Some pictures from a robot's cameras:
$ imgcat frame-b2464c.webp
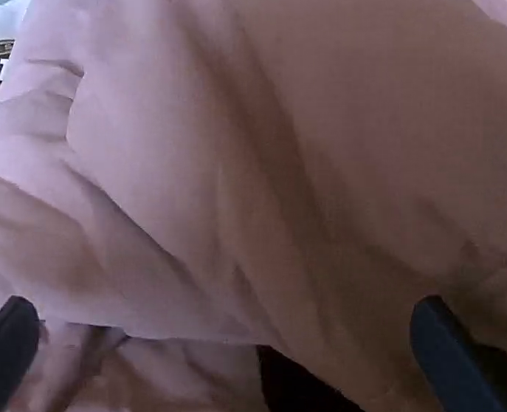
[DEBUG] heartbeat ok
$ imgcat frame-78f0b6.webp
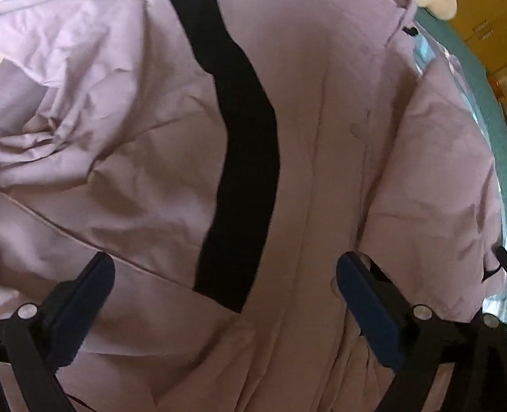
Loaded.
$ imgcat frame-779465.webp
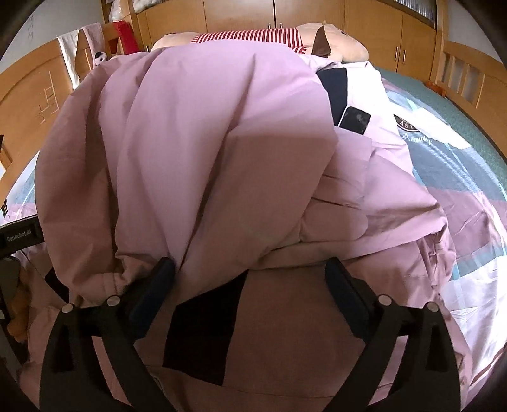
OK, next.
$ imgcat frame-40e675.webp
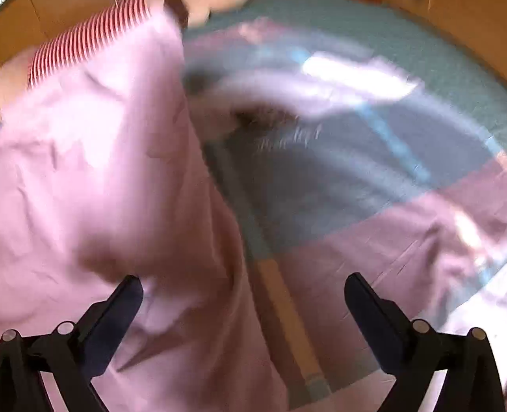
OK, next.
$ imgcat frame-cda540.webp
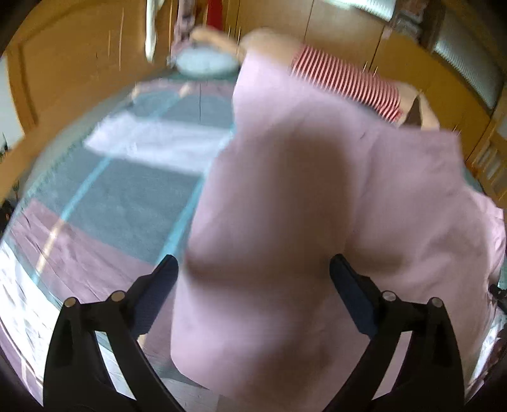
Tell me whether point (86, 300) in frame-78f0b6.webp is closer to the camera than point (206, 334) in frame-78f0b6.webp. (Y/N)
Y
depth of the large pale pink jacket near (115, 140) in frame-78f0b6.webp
About 13.9 cm.
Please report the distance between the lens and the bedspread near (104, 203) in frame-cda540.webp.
22.9 cm, roughly.
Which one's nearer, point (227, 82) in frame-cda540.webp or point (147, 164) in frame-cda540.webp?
Looks like point (147, 164) in frame-cda540.webp.
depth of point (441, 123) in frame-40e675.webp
Close to 26.9 cm.
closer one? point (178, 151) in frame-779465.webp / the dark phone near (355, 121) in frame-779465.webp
Should be point (178, 151) in frame-779465.webp.
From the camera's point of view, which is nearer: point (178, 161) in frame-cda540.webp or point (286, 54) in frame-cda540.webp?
Point (178, 161) in frame-cda540.webp.
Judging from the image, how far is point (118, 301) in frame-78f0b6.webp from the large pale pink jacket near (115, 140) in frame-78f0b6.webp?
That's roughly 8.7 cm.
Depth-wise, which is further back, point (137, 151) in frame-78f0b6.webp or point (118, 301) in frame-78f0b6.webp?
point (137, 151) in frame-78f0b6.webp
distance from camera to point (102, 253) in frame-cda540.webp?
I'd estimate 18.5 cm.
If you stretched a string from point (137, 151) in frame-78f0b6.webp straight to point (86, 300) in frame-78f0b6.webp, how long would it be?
Somewhere around 9.5 cm.
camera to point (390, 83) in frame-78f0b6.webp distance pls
That's 30.7 cm.
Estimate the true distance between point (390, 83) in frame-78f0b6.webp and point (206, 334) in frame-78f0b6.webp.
Estimated: 34.6 cm.
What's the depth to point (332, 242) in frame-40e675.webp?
20.3 cm.
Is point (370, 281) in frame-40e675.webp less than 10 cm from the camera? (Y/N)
N
